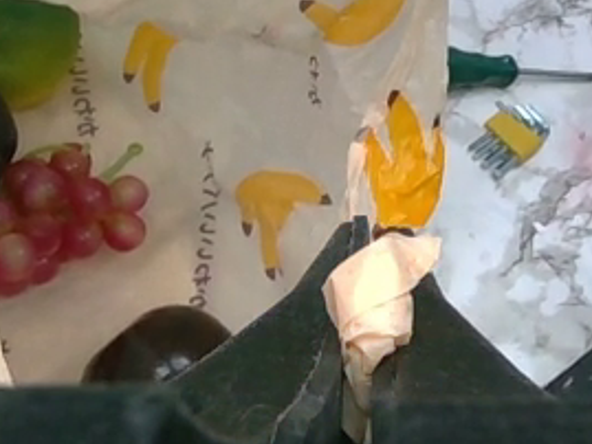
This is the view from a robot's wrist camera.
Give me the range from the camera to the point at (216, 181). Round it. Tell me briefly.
The z-distance from the camera to the point at (216, 181) is 43 cm.
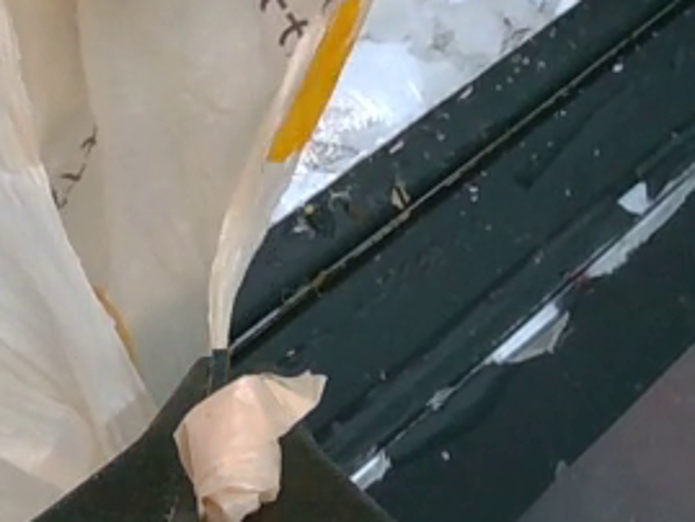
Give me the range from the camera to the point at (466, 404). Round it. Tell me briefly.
The z-distance from the camera to the point at (466, 404) is 39 cm.
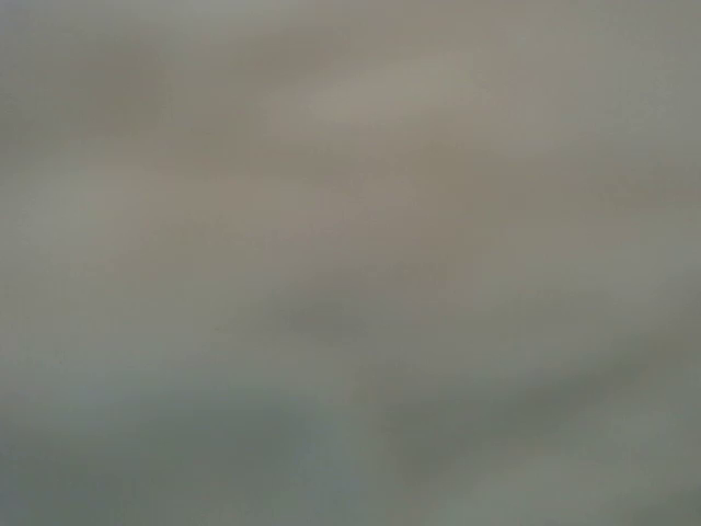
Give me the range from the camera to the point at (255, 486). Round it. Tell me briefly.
The z-distance from the camera to the point at (255, 486) is 7 cm.
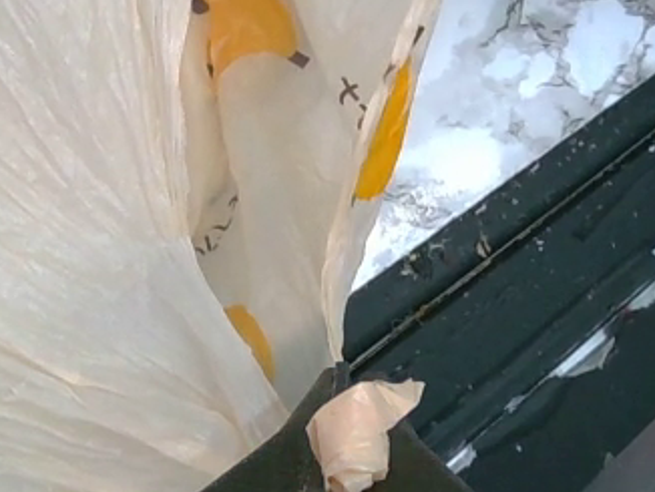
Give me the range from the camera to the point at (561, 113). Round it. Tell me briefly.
The z-distance from the camera to the point at (561, 113) is 39 cm.
